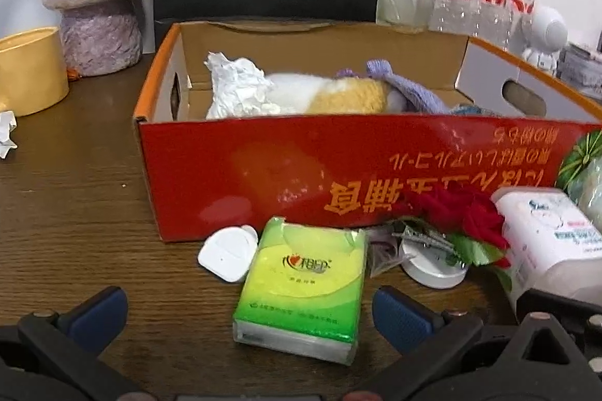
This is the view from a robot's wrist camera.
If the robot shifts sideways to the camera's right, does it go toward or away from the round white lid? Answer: toward
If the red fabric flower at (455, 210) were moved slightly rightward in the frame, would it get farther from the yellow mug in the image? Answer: yes
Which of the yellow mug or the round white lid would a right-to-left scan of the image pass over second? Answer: the yellow mug
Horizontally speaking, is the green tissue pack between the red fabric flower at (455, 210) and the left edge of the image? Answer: yes
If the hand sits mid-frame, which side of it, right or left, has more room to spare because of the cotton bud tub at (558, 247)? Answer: left
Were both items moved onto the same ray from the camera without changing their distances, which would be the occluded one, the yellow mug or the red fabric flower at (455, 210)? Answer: the yellow mug
